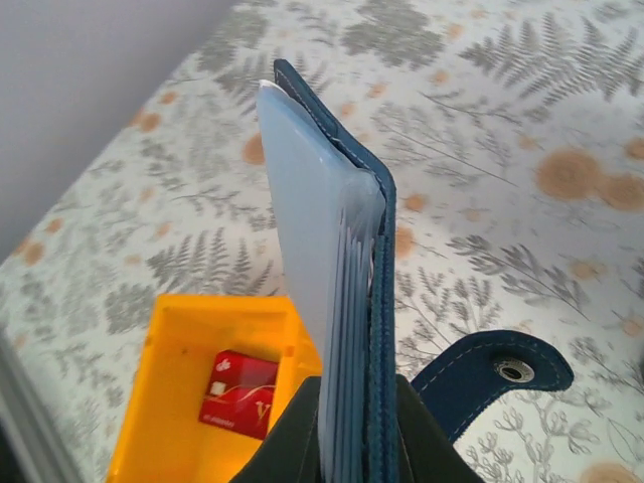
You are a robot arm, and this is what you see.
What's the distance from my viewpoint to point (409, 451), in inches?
2.4 inches

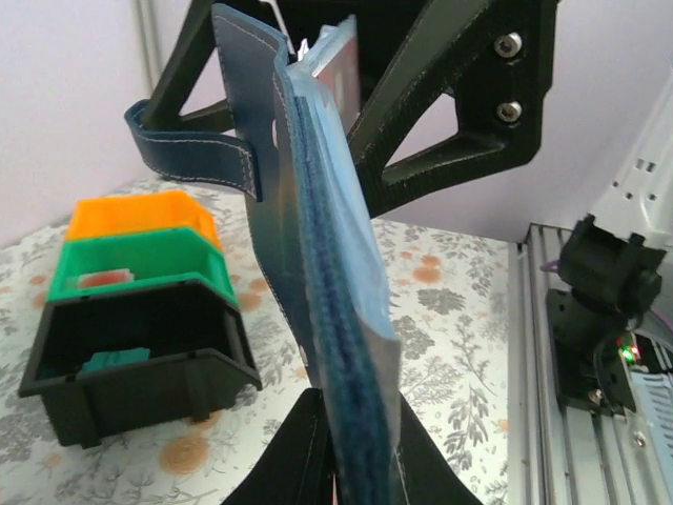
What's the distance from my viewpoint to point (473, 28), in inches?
4.3 inches

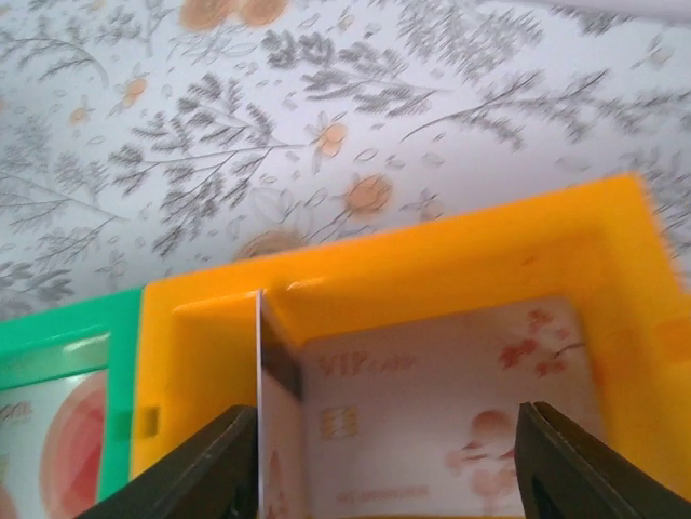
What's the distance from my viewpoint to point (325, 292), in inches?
4.4 inches

